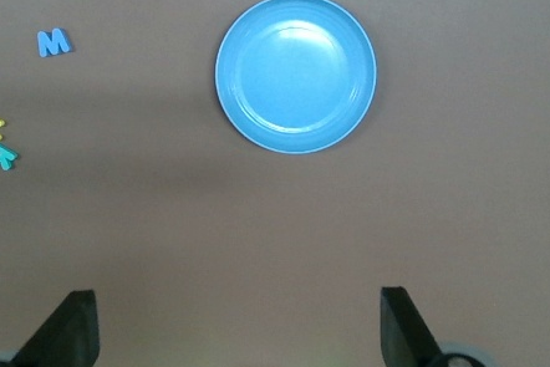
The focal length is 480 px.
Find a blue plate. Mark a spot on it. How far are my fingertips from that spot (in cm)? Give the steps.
Where the fingertips would meet: at (239, 294), depth ~ 16.4 cm
Blue plate: at (296, 74), depth ~ 60.6 cm
Ahead = object depth - fingertip depth = 60.6 - 16.4 = 44.2 cm
Right of the fingertips ~ 4.2 cm
Down from the fingertips ~ -11.6 cm
Total distance = sqrt(ahead**2 + right**2 + down**2) = sqrt(44.2**2 + 4.2**2 + (-11.6)**2) = 45.9 cm
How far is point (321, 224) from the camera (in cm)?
64.9
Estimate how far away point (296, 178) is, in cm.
63.7
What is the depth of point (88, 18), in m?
0.599
